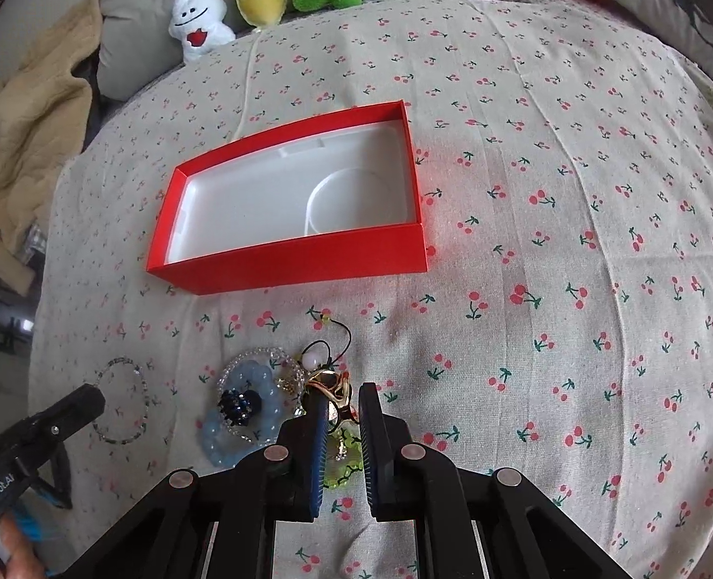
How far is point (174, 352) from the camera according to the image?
0.204 m

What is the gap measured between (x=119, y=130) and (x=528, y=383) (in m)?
0.615

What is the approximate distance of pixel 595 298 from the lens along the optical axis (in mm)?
145

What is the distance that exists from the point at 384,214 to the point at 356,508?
16.0cm

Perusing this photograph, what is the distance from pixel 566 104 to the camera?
0.205m

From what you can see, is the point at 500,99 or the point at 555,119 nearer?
the point at 555,119

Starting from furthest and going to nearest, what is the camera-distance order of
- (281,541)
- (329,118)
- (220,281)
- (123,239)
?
(123,239) > (220,281) > (329,118) > (281,541)

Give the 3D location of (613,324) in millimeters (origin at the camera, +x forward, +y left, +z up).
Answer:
(135, -150, -16)

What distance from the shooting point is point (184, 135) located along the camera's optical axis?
0.315 metres

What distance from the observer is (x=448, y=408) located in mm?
147

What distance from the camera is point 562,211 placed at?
17.2 cm

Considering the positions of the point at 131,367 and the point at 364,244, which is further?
the point at 131,367

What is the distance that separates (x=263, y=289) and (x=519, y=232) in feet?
0.573

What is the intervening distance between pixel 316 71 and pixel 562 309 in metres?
0.316

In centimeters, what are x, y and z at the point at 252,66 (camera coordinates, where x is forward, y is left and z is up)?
(29.9, 12.3, 28.0)

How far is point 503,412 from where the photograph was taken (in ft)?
0.457

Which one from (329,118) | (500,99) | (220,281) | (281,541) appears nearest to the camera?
(281,541)

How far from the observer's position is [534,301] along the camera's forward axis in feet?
0.508

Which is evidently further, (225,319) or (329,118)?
(225,319)

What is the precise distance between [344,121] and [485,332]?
152 millimetres

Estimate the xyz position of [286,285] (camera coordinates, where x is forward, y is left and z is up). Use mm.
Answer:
(205, 47, 3)

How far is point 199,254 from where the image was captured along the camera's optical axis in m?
0.190
